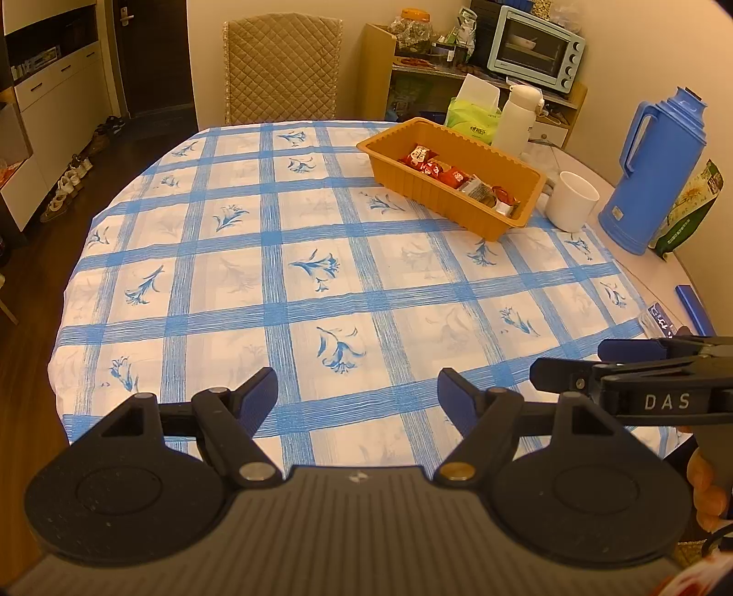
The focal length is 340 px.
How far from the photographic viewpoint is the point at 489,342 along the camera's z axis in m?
0.36

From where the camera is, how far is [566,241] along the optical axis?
0.50 metres

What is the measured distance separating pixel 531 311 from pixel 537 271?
0.08 m

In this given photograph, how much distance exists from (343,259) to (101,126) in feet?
9.72

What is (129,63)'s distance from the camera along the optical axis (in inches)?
79.38

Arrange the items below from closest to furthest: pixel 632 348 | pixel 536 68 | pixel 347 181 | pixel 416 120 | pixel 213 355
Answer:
pixel 632 348, pixel 213 355, pixel 347 181, pixel 416 120, pixel 536 68

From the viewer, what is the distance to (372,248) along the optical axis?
0.43 metres

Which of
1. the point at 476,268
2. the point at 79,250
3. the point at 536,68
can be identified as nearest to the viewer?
the point at 476,268

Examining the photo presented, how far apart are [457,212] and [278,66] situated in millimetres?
997

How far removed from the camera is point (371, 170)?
1.836ft

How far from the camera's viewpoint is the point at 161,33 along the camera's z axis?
190.6 cm

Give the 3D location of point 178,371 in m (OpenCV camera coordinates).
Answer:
(-0.178, 0.081, 0.301)

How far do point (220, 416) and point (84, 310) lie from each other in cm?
39.3

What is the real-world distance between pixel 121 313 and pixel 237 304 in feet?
0.49

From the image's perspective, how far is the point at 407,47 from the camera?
3.413 ft

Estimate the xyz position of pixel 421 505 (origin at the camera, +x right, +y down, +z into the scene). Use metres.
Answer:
(0.011, 0.038, 0.050)

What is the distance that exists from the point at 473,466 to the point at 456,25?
5.386 feet

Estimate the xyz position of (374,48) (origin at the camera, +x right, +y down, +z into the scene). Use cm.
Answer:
(6.2, -89.5, 104.1)

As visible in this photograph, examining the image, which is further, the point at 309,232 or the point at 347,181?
the point at 347,181

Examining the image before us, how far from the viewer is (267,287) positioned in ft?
1.24

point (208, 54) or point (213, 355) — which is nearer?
point (213, 355)

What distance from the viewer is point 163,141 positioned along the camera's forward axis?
2091mm

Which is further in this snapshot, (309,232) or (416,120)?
(416,120)
